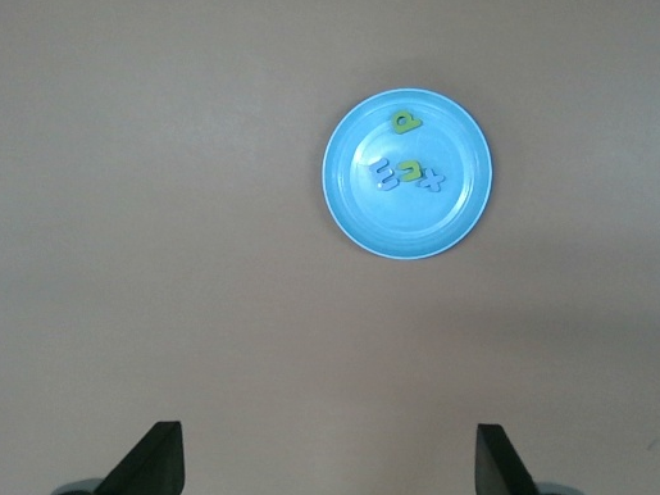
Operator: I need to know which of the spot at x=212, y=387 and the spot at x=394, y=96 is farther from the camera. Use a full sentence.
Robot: From the camera's viewpoint, the farther of the spot at x=212, y=387 and the spot at x=394, y=96 is the spot at x=212, y=387.
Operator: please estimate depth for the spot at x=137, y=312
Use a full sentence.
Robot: The estimated depth of the spot at x=137, y=312 from the camera is 682mm.
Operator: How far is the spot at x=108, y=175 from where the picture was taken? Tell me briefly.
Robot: From the lens, the spot at x=108, y=175 is about 661mm away.
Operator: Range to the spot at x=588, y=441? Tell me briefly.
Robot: Measured from the camera, the spot at x=588, y=441 is 620mm away.
